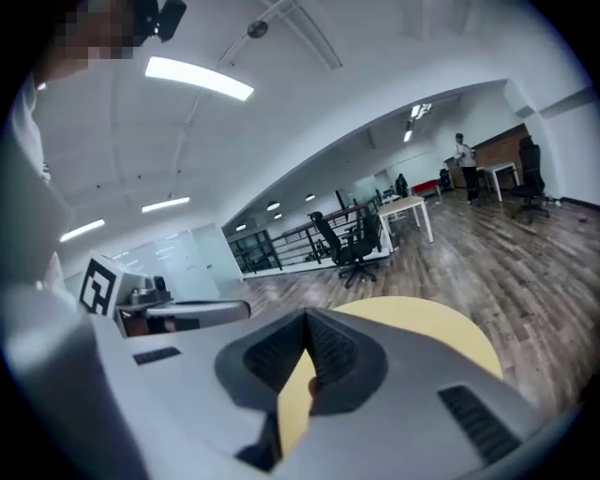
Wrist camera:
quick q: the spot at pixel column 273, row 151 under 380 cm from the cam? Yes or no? Yes.
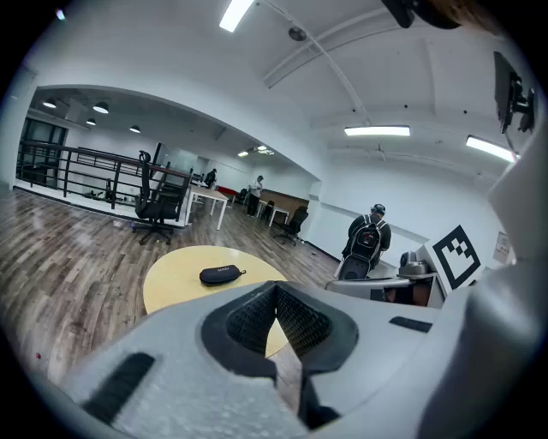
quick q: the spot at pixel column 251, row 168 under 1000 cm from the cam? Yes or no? Yes.
